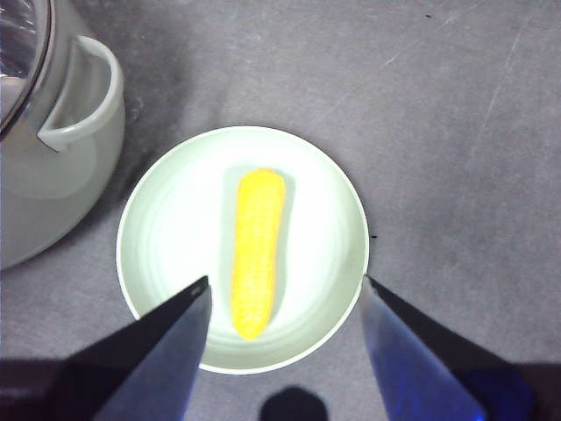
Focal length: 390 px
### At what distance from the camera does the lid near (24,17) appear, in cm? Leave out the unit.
31.6

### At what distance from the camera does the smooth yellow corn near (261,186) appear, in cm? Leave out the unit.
31.6

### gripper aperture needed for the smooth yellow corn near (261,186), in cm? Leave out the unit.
3.2

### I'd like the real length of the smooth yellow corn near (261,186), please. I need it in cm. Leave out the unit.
13.3

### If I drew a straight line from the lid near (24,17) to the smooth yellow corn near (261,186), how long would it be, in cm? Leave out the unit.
23.4

